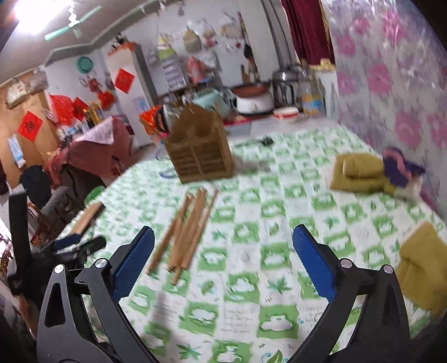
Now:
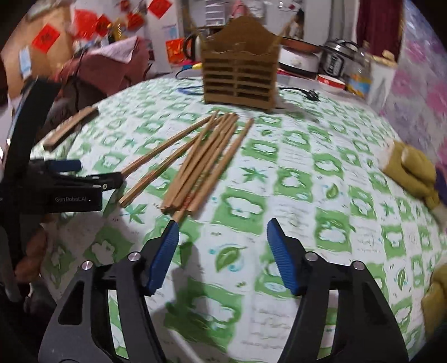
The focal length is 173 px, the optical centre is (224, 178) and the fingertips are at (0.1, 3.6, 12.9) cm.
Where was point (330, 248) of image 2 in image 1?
[272, 268]
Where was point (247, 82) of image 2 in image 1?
[205, 161]
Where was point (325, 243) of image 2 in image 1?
[268, 265]
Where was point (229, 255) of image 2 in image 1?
[208, 285]
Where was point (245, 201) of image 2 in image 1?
[214, 253]
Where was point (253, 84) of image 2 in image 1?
[210, 161]
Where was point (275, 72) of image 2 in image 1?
[223, 145]
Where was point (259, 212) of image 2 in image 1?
[223, 258]
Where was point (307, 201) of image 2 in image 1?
[255, 242]
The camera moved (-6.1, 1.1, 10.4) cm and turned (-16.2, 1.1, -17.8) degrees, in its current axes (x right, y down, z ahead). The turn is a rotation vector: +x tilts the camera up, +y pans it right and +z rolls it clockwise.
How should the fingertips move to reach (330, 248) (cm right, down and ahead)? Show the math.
In image 1: (272, 268)
Lens distortion: too large to triangulate
Depth by eye ≈ 11.7 cm
Right of the camera ≈ 9.1 cm
Down from the camera ≈ 5.9 cm
Offset = (right, down, depth) - fingertips = (9.1, 5.9, 11.7) - (0.1, 3.6, 12.9) = (9.0, 2.3, -1.2) cm
If I closed now, would that point be between the fingertips? no
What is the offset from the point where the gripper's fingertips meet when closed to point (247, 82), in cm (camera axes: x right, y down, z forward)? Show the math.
In image 1: (205, 161)
Lens distortion: too large to triangulate
Depth by eye ≈ 28.1 cm
Right of the camera ≈ 4.3 cm
Down from the camera ≈ -17.8 cm
Offset = (right, down, depth) - fingertips = (4.3, -17.8, 28.1) - (0.1, 3.6, 12.9) = (4.2, -21.4, 15.2) cm
If I closed now, would that point be between the fingertips? no
